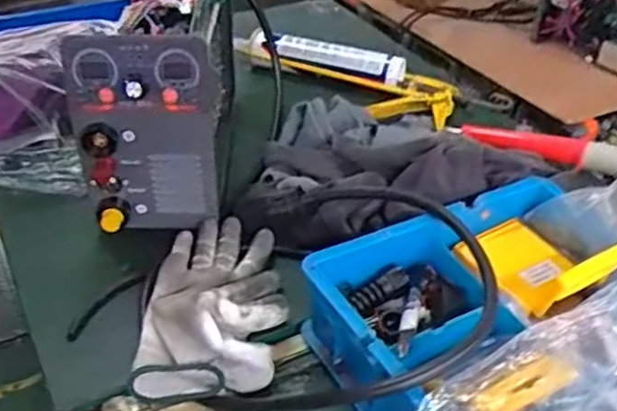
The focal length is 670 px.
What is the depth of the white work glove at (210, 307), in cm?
57.7
